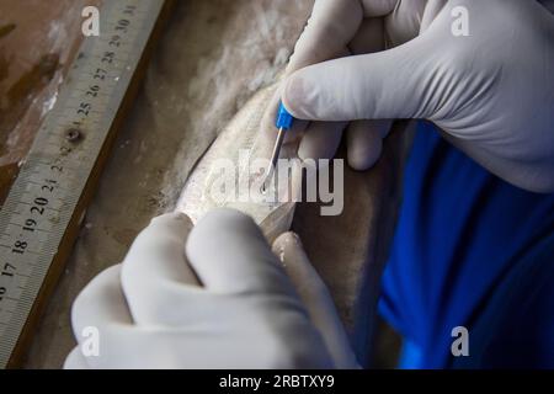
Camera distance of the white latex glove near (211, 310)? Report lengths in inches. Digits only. 12.5
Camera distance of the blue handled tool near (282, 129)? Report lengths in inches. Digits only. 15.2
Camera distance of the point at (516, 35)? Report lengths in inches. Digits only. 14.9
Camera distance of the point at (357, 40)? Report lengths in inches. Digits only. 16.6
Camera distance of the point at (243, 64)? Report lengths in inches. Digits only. 17.0
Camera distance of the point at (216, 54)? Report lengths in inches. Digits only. 17.2
